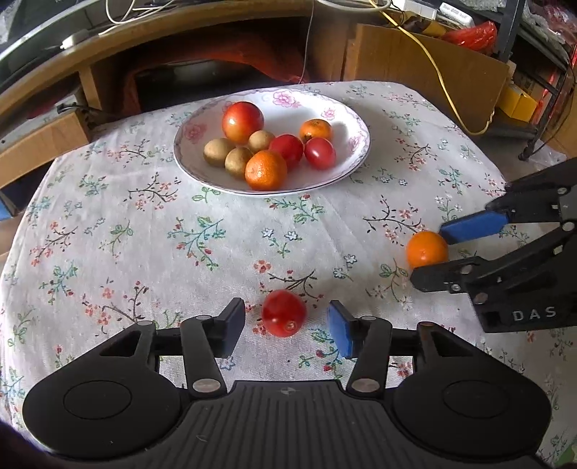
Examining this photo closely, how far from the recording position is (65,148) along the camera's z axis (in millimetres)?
266

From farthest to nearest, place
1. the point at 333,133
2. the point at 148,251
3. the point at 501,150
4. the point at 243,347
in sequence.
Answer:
the point at 501,150 → the point at 333,133 → the point at 148,251 → the point at 243,347

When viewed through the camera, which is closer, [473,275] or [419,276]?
[473,275]

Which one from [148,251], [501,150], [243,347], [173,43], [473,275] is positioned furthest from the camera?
[501,150]

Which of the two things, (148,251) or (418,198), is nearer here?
(148,251)

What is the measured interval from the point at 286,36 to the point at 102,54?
0.407 metres

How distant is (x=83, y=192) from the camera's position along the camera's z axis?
0.224 meters

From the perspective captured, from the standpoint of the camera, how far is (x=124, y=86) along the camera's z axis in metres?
0.309

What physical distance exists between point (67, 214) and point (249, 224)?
19.3 centimetres

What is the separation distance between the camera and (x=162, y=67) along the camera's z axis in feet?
1.089

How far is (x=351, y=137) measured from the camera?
0.242 m

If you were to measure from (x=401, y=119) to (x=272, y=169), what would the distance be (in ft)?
0.723

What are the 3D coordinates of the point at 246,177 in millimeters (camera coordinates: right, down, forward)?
(-31, -51, 200)

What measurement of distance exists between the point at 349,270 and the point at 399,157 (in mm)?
152

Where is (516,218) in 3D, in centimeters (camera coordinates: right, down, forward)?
(15.3, -1.7, 13.0)

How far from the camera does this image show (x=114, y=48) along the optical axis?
221 millimetres

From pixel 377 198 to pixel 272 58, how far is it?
359 mm

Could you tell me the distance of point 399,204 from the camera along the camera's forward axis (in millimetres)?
222

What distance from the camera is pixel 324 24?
37.3 cm

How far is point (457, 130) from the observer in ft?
0.948

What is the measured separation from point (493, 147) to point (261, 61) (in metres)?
0.861

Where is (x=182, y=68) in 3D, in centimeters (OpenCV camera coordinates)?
(-17.3, -28.9, 35.2)

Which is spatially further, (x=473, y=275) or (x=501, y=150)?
(x=501, y=150)
